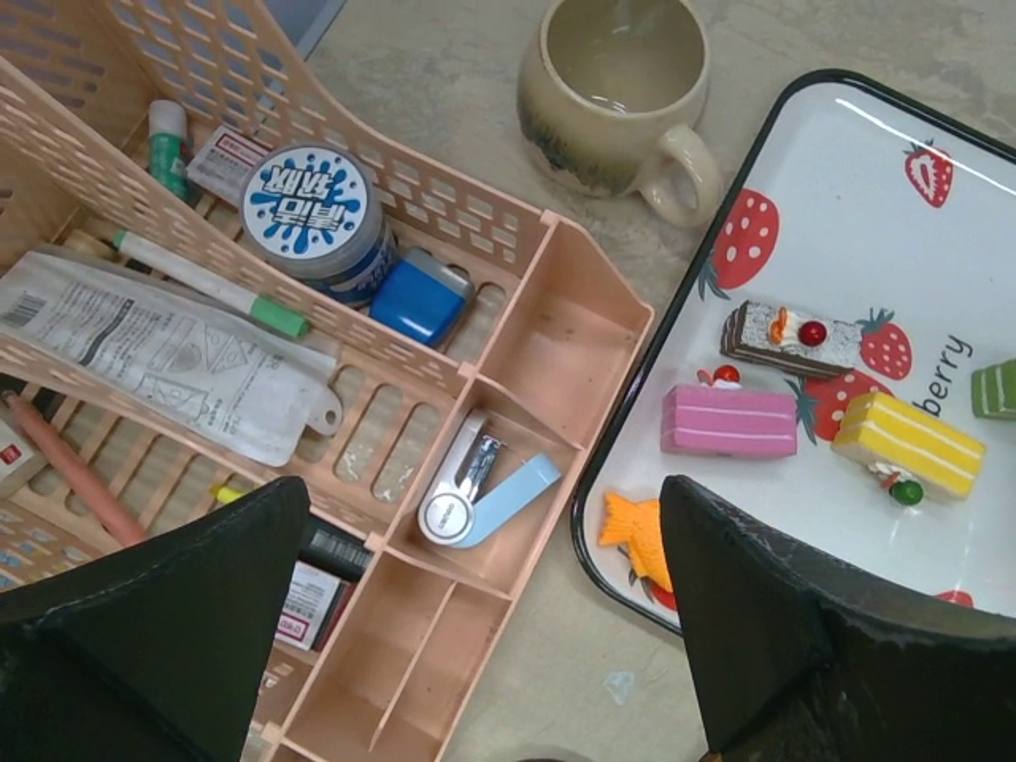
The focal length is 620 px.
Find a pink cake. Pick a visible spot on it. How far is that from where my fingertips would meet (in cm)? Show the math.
Where the fingertips would meet: at (481, 490), depth ≈ 14.8 cm
Pink cake: at (707, 419), depth ≈ 32.2 cm
Forward = object depth − fingertip depth = 32.2 − 14.8 = 17.4 cm
Right of the fingertips ≈ 10.8 cm
Down from the fingertips ≈ -0.7 cm
Total distance = √(forward² + right² + down²) = √(17.4² + 10.8² + (-0.7)²) = 20.5 cm
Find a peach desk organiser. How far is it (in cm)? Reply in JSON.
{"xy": [542, 353], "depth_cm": 35.5}
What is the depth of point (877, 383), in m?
0.359
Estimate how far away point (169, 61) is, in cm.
31.9
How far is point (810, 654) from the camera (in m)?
0.074
